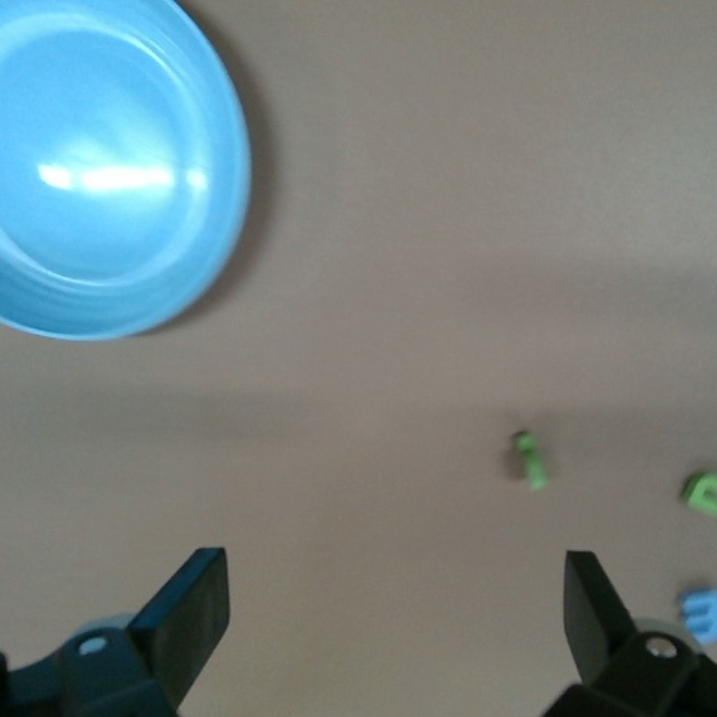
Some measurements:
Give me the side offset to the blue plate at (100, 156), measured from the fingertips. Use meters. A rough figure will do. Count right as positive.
-0.17
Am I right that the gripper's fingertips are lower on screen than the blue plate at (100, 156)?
yes
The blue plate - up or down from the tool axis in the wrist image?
up
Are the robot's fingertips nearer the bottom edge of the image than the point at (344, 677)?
no
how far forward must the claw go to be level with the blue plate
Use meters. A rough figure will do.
0.17
